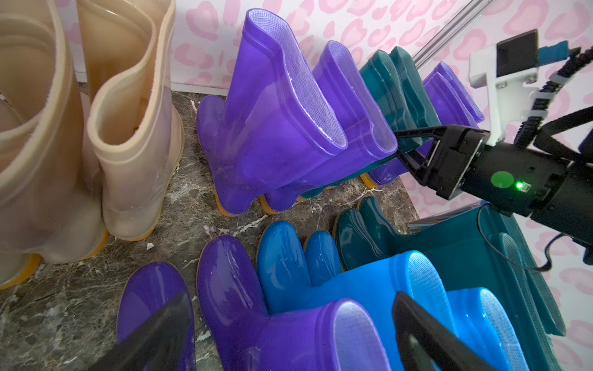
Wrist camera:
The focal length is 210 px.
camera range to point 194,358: 28.7 centimetres
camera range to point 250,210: 41.8 centimetres
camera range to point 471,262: 27.4 centimetres
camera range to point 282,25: 21.5 centimetres
